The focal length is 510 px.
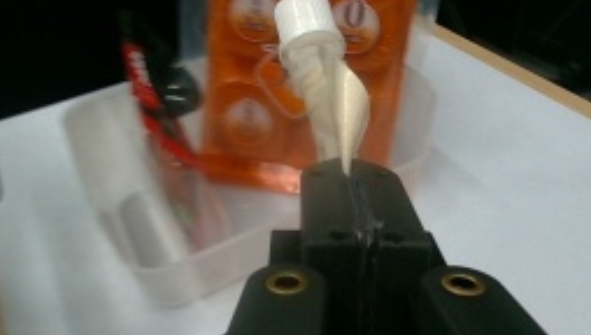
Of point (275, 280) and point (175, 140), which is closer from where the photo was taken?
point (275, 280)

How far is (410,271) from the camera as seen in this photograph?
7.9cm

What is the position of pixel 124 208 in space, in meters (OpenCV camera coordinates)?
(-0.136, 0.032, 0.399)

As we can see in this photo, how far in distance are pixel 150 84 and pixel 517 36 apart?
53.23 inches

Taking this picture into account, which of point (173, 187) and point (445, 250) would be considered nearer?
point (173, 187)

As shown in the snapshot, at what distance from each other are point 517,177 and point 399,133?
0.11 meters

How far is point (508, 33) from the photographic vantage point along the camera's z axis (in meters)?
1.39

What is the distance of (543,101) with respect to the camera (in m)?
0.49

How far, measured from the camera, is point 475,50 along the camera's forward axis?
0.61m

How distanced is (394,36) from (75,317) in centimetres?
28.6

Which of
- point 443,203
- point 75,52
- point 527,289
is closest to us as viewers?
point 527,289

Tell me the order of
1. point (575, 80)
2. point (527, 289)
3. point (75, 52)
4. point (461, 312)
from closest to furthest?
point (461, 312) → point (527, 289) → point (75, 52) → point (575, 80)

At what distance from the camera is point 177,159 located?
0.981 ft

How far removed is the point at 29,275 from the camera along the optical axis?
356mm

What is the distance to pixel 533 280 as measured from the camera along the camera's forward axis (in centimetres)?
33.3

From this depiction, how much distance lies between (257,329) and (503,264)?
32.2cm

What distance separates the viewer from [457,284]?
2.90 inches

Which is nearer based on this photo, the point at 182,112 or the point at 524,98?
the point at 182,112

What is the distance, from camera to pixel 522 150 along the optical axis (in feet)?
1.43

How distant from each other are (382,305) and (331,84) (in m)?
0.04

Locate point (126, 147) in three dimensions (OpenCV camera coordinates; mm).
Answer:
(-133, -15, 398)

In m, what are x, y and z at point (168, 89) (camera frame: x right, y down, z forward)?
(-0.067, -0.041, 0.266)

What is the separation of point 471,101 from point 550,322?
246mm
